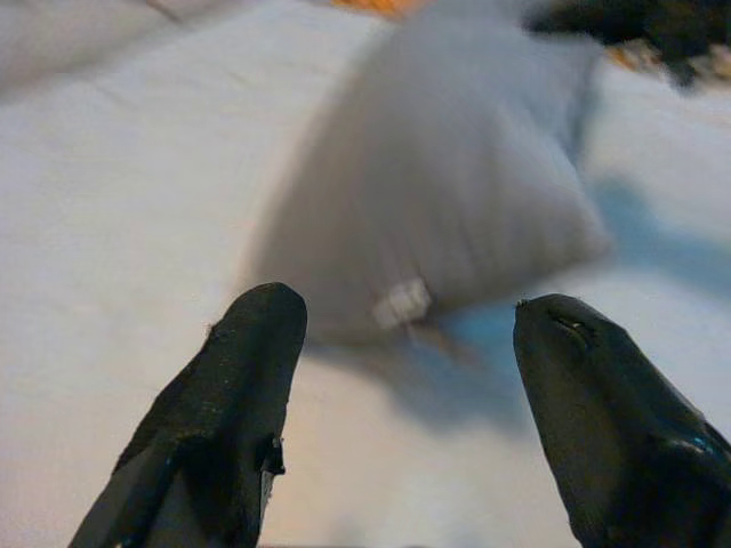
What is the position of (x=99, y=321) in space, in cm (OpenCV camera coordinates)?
(-21.6, 3.7, 37.2)

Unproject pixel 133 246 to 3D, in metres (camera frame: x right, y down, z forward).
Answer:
(-0.221, -0.027, 0.435)

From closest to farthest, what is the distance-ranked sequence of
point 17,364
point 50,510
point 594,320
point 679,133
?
point 594,320
point 50,510
point 17,364
point 679,133

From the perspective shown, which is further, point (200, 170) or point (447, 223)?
point (200, 170)

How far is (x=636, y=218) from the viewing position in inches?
14.62

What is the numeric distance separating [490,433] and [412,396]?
0.051m

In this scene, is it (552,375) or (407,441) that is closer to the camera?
(552,375)

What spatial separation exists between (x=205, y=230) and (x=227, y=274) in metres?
0.070

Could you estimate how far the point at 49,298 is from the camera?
39.9 cm

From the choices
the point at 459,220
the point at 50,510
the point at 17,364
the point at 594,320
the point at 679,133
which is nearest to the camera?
the point at 594,320

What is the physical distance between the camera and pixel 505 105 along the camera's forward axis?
0.248 m

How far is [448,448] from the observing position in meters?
0.272

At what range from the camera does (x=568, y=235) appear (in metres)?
0.208

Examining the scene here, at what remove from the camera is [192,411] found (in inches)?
2.43

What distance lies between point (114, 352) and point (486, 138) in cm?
30.2

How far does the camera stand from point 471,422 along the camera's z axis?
0.280 metres

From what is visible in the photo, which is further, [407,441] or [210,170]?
[210,170]

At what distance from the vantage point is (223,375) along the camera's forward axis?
0.067m

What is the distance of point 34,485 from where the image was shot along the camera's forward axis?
28.7cm

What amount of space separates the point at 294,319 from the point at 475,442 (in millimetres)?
211

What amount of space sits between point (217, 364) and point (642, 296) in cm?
33.1

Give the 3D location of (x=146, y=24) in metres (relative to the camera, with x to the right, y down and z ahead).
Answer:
(-0.417, -0.469, 0.865)
